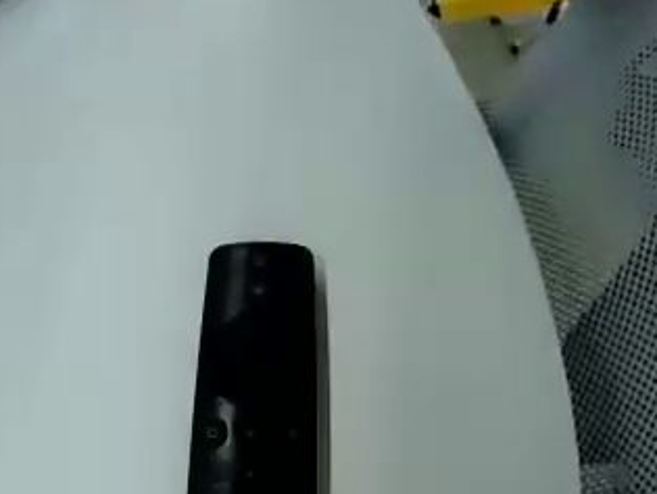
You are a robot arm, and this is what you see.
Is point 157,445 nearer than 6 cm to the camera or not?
no
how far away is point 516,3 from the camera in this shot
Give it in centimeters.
10.9 cm
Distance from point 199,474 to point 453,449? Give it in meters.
0.085 m
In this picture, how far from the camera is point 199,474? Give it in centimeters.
10.1 cm
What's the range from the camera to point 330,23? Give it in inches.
11.3 in
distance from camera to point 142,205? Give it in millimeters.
179 mm
